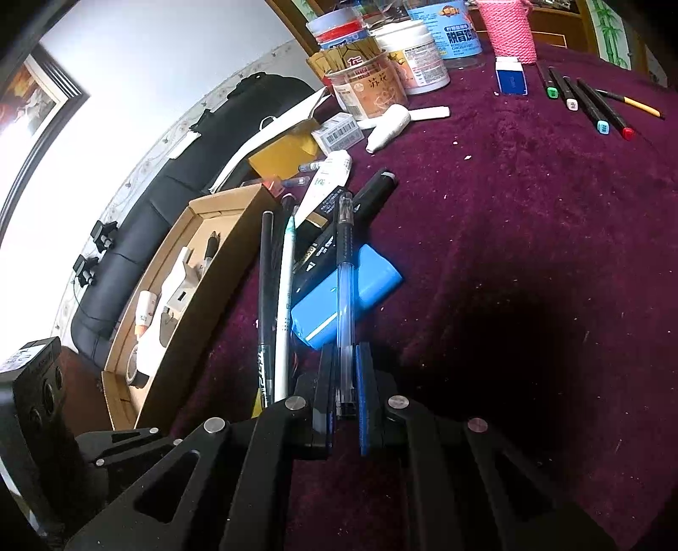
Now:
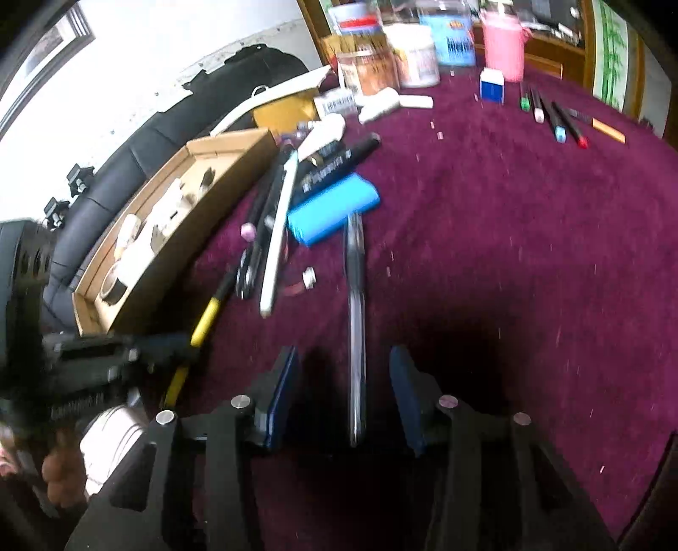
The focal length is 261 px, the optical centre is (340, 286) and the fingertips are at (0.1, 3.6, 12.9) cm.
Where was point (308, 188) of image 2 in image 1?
[312, 265]
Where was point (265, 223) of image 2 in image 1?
[271, 315]
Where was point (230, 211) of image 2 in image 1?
[243, 280]
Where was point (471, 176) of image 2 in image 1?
[516, 215]
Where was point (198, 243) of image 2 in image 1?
[213, 323]
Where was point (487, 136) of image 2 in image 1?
[524, 147]
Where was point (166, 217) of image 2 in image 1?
[175, 299]
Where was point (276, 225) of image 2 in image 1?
[279, 323]
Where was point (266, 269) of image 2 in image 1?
[275, 380]
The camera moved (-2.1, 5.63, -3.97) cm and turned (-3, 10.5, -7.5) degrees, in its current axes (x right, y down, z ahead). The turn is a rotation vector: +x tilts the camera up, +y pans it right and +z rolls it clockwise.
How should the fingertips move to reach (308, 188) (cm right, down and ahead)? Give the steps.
Same point in image 1: (312, 265)
Lens distortion: too large to triangulate
Depth by eye ≈ 20.6 cm
Right of the camera ≈ -2.7 cm
Down from the camera ≈ -8.2 cm
From the fingertips = (right, down, depth) − fingertips = (-2.7, -8.2, 20.6) − (0.1, 3.6, 12.9) = (-2.8, -11.8, 7.7) cm
Would the fingertips close on that exact spot? no
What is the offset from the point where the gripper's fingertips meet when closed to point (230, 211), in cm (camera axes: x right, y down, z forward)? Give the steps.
Same point in image 1: (243, 280)
Lens distortion: too large to triangulate
Depth by eye ≈ 25.3 cm
Right of the camera ≈ -11.8 cm
Down from the camera ≈ -8.0 cm
From the fingertips = (right, down, depth) − fingertips = (-11.8, -8.0, 25.3) − (0.1, 3.6, 12.9) = (-11.9, -11.6, 12.4) cm
Would the fingertips close on that exact spot? no
